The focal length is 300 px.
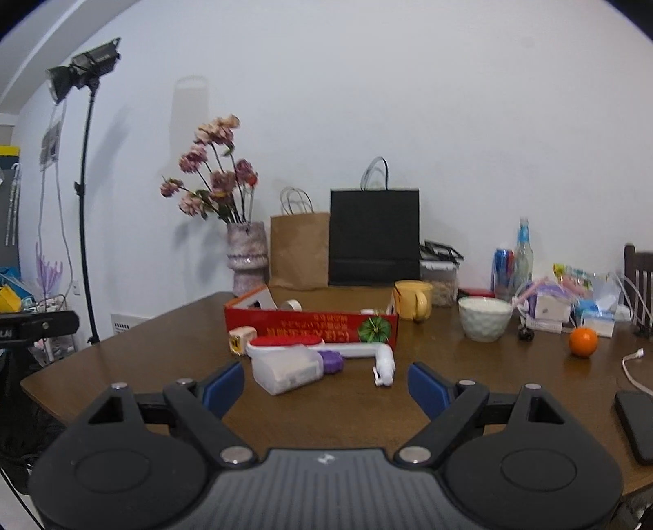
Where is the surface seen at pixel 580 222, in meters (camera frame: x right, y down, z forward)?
(0.859, -0.244, 0.741)

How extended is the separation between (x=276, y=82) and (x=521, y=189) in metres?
0.922

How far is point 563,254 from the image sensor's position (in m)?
0.784

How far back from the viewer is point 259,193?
39.31 inches

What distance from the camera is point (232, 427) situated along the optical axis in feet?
1.043

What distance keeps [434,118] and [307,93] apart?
43.7 centimetres

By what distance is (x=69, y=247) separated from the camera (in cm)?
135.1

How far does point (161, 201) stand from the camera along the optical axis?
1.109 metres

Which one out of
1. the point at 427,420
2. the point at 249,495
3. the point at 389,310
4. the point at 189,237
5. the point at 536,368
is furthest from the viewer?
the point at 189,237

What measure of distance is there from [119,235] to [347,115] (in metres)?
1.167

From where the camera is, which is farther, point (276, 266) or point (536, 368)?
point (276, 266)

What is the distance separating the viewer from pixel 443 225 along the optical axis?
0.879 m

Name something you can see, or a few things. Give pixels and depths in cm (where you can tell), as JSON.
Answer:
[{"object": "red-and-white lint brush", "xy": [318, 345]}, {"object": "small yellow-and-white cube", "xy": [239, 341], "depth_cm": 51.2}, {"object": "yellow mug", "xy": [414, 300], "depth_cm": 69.6}, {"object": "phone", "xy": [637, 420]}, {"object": "red cardboard box", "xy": [310, 324], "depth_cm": 54.8}, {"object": "small white spray nozzle", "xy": [384, 365], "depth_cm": 43.1}]

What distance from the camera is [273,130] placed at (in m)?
0.938

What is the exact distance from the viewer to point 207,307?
2.825 feet

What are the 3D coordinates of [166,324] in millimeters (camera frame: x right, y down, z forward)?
(-407, 77, 690)

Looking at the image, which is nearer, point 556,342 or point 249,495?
point 249,495

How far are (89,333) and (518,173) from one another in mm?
2263
